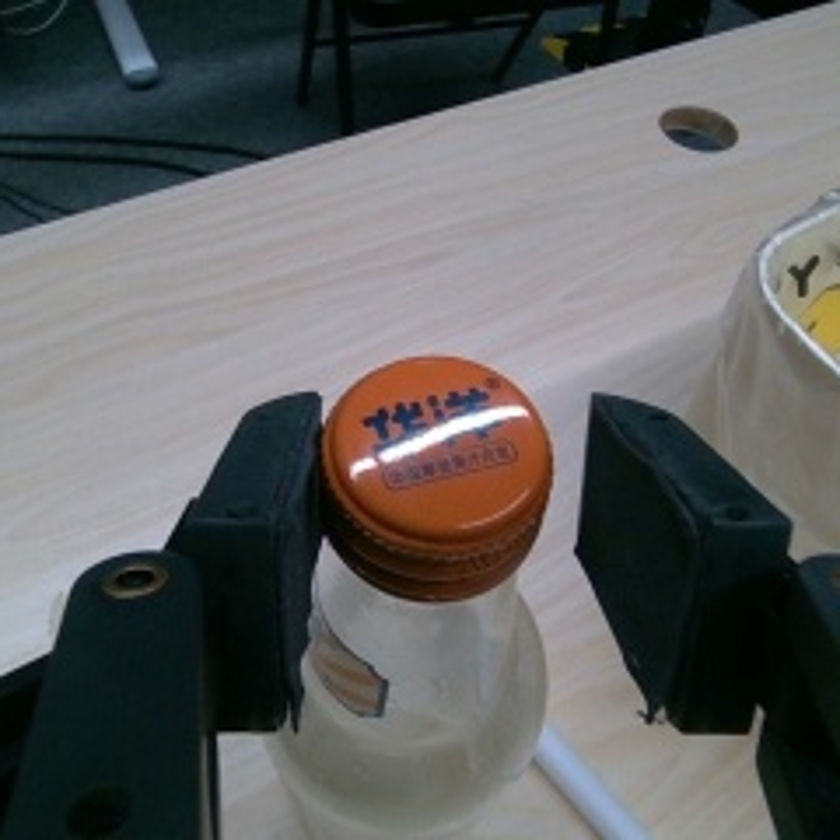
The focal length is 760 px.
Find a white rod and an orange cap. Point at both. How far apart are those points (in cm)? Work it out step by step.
White rod: at (558, 761), depth ≈ 26.1 cm
Orange cap: at (435, 446), depth ≈ 9.3 cm
Difference in the image plane ≈ 12.6 cm
Depth difference = 26.1 - 9.3 = 16.8 cm
Distance = √(difference in the image plane² + depth difference²) = √(12.6² + 16.8²) = 21.0 cm
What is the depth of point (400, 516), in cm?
8.6
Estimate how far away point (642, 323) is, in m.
0.384
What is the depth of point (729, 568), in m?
0.074
